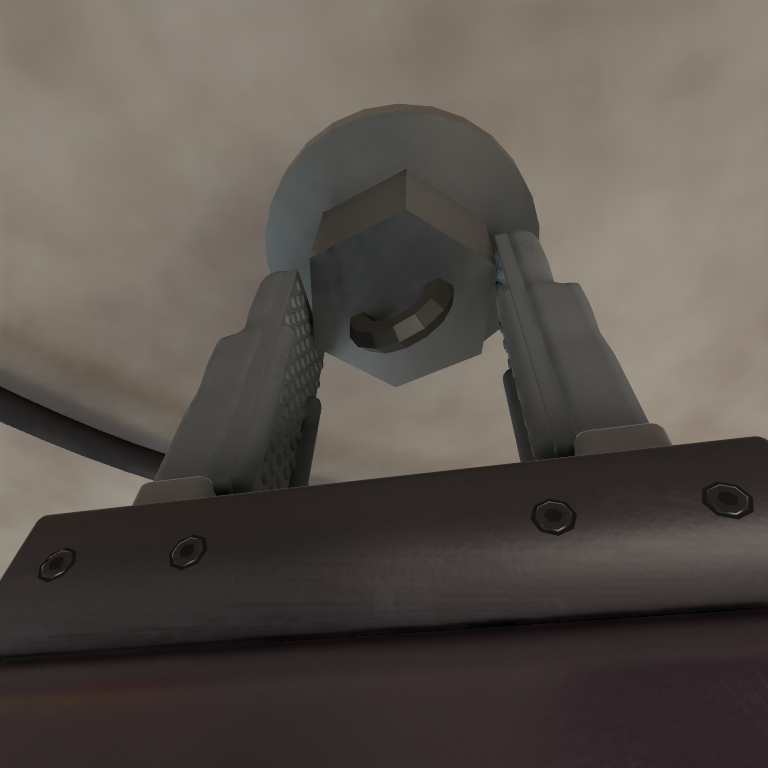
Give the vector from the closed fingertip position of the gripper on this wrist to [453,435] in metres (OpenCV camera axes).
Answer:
(0.046, 0.061, 0.250)

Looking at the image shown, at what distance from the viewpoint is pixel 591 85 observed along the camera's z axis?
25.9 centimetres

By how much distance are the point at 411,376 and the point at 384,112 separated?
0.068m

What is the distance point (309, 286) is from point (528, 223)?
0.219 feet

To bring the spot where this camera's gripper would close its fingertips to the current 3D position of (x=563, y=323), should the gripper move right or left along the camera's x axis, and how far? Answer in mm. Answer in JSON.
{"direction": "right", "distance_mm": 29}

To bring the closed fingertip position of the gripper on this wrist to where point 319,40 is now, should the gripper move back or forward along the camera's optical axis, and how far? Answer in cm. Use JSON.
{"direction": "forward", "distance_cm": 9.9}

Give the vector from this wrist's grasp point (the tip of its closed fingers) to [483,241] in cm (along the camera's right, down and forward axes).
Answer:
(2.0, -1.2, -1.2)

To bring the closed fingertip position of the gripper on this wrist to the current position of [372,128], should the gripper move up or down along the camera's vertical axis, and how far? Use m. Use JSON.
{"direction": "up", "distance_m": 0.041}

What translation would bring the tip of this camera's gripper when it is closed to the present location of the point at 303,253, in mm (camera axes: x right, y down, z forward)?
(-29, -15, 11)

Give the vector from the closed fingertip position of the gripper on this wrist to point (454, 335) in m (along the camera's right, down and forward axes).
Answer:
(0.014, 0.011, -0.006)

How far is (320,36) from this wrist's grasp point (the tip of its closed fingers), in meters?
0.169

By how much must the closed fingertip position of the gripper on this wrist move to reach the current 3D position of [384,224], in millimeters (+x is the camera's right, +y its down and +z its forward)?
(-5, -13, -25)

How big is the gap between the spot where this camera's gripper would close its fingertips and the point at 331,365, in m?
0.218

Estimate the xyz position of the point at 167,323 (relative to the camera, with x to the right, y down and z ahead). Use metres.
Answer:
(-0.137, -0.038, 0.349)

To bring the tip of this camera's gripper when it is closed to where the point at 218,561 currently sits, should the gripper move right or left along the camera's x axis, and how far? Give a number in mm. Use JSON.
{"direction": "left", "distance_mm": 25}

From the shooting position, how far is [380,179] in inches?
5.82

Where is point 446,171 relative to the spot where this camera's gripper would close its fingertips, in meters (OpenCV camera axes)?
(0.012, -0.032, -0.006)

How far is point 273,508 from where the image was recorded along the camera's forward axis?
0.069 m

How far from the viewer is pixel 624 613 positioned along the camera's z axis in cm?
5.3
